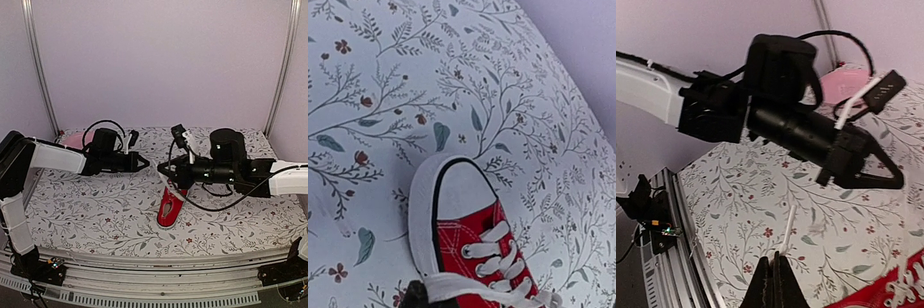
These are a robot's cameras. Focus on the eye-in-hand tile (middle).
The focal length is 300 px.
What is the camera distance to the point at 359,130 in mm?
229

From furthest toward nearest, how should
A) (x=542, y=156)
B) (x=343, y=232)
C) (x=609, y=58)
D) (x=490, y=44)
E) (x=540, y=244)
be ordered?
(x=609, y=58) > (x=490, y=44) > (x=542, y=156) > (x=540, y=244) > (x=343, y=232)

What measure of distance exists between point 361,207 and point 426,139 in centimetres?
9.4

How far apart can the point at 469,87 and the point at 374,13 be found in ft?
0.456

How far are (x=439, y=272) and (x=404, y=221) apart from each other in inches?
1.99

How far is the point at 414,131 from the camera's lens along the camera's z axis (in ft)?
0.875

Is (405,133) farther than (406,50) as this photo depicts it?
No

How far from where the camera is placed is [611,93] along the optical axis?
62.2 centimetres

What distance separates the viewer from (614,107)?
63.0cm

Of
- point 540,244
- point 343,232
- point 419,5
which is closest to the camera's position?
point 343,232

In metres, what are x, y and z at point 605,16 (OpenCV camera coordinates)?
(0.316, -0.289, 0.561)

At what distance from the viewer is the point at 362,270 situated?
188 millimetres

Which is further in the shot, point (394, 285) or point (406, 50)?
point (406, 50)

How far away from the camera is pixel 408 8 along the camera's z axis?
0.338 m

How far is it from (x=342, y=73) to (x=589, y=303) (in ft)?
1.310

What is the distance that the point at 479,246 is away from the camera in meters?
0.200

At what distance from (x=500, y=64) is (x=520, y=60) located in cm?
7.5

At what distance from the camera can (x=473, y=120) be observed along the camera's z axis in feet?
1.079

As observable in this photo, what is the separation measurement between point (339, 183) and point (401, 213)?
53mm

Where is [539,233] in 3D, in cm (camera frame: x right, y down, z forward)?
(8.8, 9.0, 32.8)

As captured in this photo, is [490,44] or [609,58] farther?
[609,58]

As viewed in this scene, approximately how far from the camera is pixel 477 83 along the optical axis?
1.195 feet

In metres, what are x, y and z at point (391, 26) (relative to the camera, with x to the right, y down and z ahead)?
(-0.075, -0.140, 0.304)
